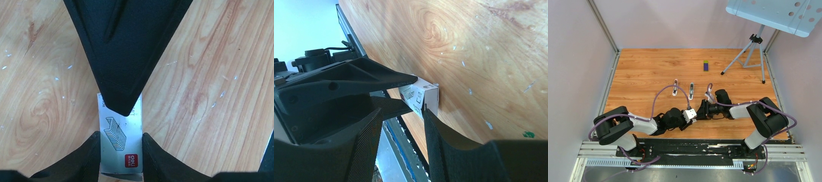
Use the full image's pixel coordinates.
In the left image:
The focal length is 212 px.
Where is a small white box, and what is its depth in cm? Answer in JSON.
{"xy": [124, 130], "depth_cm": 13.7}
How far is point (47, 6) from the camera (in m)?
0.178
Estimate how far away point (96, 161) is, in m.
0.110
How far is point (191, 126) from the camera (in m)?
0.157
